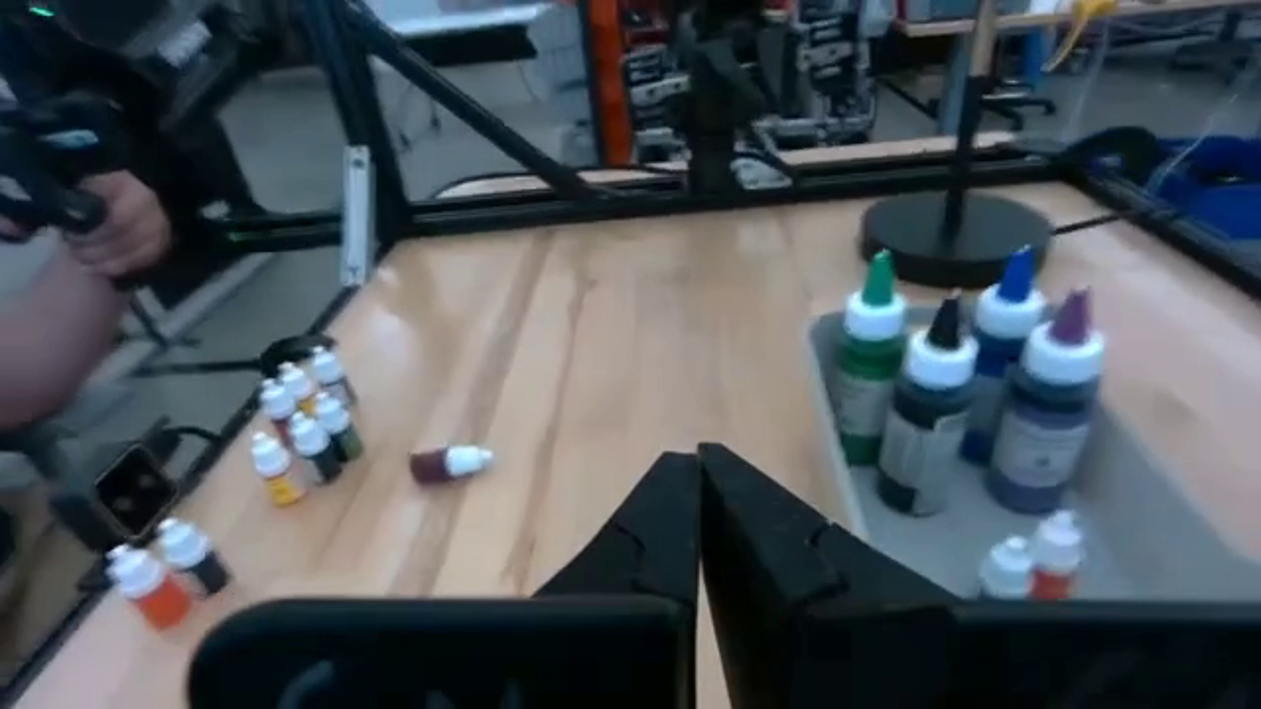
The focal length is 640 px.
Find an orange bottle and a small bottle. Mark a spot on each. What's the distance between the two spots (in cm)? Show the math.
Orange bottle: at (146, 583), depth ≈ 30.6 cm
Small bottle: at (190, 554), depth ≈ 31.8 cm
Offset across the image ≈ 1.7 cm
Depth offset = 31.8 - 30.6 = 1.2 cm
Straight-line distance = sqrt(offset across the image^2 + depth offset^2) = sqrt(1.7^2 + 1.2^2) = 2.1 cm
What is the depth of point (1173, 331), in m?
0.430
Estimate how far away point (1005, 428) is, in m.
0.304
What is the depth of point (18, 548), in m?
0.659
